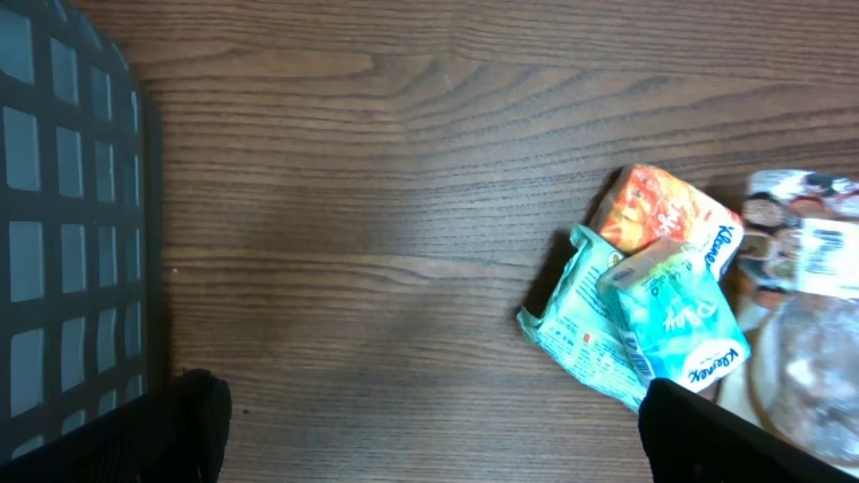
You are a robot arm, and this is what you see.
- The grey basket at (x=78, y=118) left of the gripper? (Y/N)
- Y
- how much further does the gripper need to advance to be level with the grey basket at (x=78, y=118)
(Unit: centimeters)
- 10.1 centimeters
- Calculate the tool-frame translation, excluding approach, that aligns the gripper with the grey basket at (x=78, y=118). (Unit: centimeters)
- left by 13.7 centimeters and up by 4.2 centimeters
